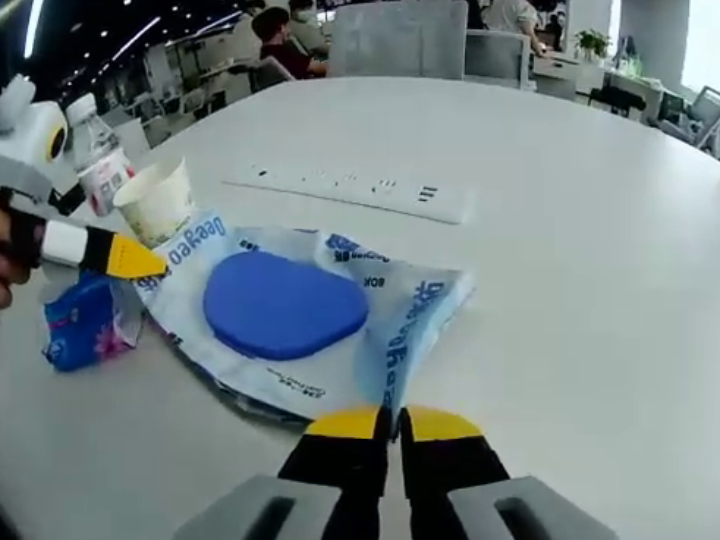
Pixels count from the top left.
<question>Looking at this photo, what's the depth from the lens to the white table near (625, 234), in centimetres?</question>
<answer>Approx. 21.6 centimetres.</answer>
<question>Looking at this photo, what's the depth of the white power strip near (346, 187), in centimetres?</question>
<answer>Approx. 31.0 centimetres.</answer>
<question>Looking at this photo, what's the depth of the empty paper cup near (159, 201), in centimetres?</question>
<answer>Approx. 19.4 centimetres.</answer>
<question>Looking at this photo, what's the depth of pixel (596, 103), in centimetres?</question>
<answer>Approx. 168.7 centimetres.</answer>
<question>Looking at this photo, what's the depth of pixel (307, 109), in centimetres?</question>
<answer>Approx. 57.2 centimetres.</answer>
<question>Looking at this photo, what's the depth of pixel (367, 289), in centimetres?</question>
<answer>Approx. 18.8 centimetres.</answer>
